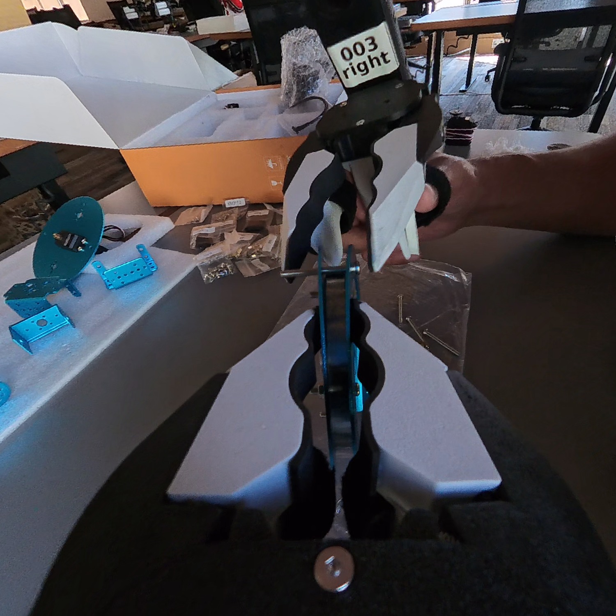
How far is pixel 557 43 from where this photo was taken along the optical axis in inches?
66.06

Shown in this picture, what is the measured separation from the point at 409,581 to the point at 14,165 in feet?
4.579

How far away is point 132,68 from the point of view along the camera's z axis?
0.766m

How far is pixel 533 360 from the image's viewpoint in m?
0.247

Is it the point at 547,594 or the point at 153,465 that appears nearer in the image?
the point at 547,594

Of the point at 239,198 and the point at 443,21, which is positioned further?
the point at 443,21

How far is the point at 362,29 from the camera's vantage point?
0.210 m

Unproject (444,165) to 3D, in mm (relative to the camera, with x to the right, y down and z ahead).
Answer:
(112, -114, 270)

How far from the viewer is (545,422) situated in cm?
20.9

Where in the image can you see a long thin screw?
(310, 272)

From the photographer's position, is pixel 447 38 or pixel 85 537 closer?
pixel 85 537

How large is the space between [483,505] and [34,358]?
0.409 meters

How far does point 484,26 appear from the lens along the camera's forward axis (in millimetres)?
1866

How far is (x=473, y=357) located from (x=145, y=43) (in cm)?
84.4

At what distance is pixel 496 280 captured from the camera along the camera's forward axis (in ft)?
1.050

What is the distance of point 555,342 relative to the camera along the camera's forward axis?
0.254 meters

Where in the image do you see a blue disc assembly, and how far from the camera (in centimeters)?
(323, 349), 12.2 centimeters

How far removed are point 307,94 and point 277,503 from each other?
2.240 feet

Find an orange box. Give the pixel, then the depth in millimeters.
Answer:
(212, 170), 505 millimeters

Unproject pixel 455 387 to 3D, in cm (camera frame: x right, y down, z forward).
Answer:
(4.0, 2.2, 8.4)
